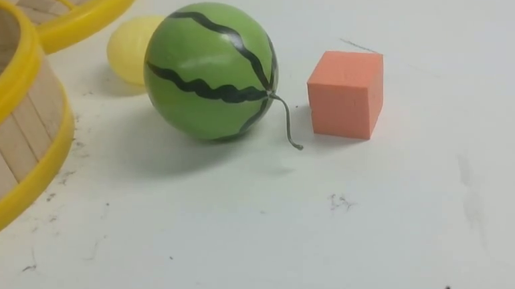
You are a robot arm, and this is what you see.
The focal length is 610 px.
Prompt: Quick one: is the watermelon ball at (211, 61) under 0.1 meters wide?
Response: yep

Prompt: What's the camera depth reading for the watermelon ball at (211, 61)?
Response: 0.32 meters

